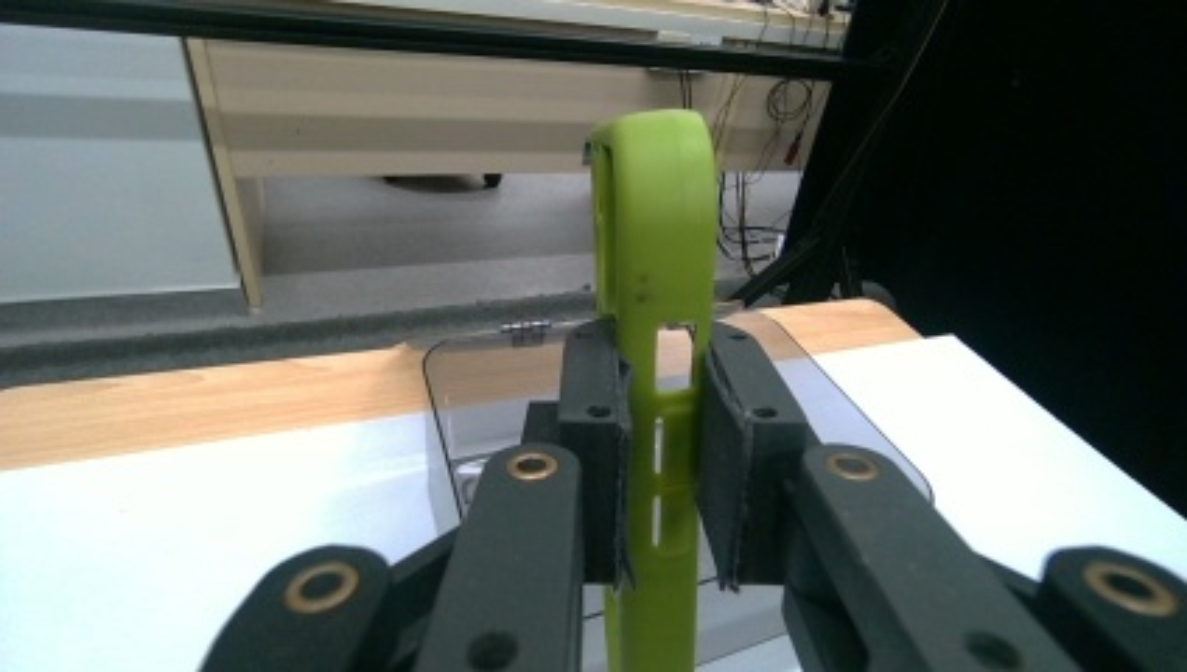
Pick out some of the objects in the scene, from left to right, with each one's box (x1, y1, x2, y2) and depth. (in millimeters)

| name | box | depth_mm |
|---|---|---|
| white paper sheet | [0, 414, 437, 672] | 309 |
| black cable | [767, 78, 812, 123] | 1630 |
| black cable | [784, 81, 815, 168] | 1739 |
| white paper sheet | [817, 336, 1187, 577] | 468 |
| black curtain | [851, 0, 1187, 512] | 1260 |

